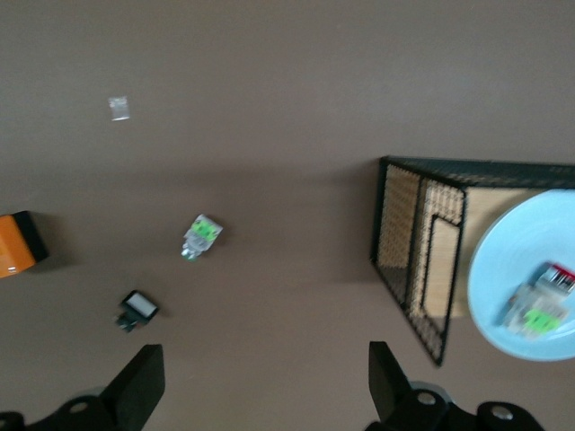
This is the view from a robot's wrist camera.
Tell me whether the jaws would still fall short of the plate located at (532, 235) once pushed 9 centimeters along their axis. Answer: Yes.
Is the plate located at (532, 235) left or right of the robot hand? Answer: Right.
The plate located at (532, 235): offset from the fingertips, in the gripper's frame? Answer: 25.0 centimeters to the right, 3.0 centimeters up, 18.1 centimeters forward.
